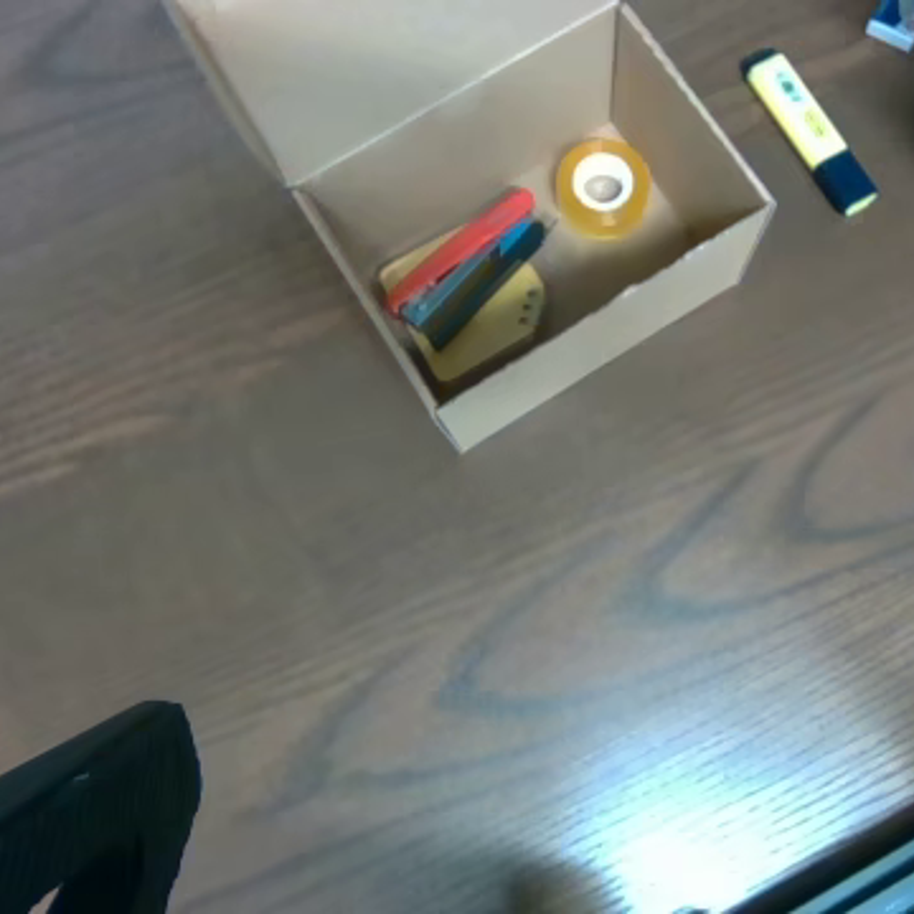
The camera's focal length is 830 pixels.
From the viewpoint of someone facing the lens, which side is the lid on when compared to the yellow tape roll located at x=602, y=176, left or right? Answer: right
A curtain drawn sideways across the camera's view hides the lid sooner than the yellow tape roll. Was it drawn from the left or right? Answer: left
